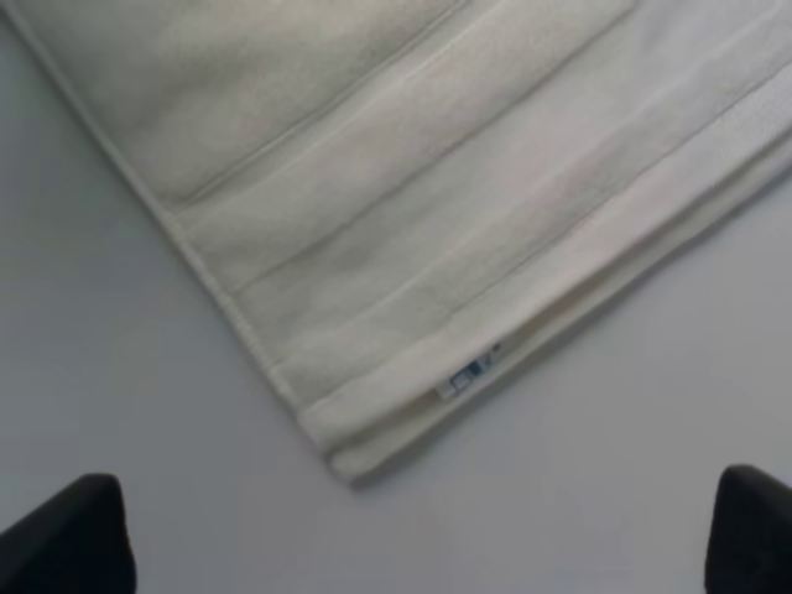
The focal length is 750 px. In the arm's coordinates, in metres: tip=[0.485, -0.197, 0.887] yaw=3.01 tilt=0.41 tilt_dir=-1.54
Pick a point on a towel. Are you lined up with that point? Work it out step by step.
Towel: at (405, 188)
Going straight down, the gripper lands at: (420, 389)
Offset right in the picture ~ -0.005 m
Offset up in the picture ~ 0.069 m
Picture right, in the arm's axes = (cos(yaw), sin(yaw)) = (cos(3.01), sin(3.01)) = (-0.991, 0.131)
Picture up, in the arm's axes = (-sin(yaw), cos(yaw)) = (-0.131, -0.991)
Move = offset right * picture right + offset up * picture up = -0.005 * (-0.991, 0.131) + 0.069 * (-0.131, -0.991) = (-0.004, -0.069) m
Target = tip + move = (0.485, -0.197) + (-0.004, -0.069) = (0.481, -0.266) m
Distance to move = sqrt((-0.004)**2 + (-0.069)**2) = 0.069 m
Lined up (within 0.02 m)? 0.069 >= 0.02, so no
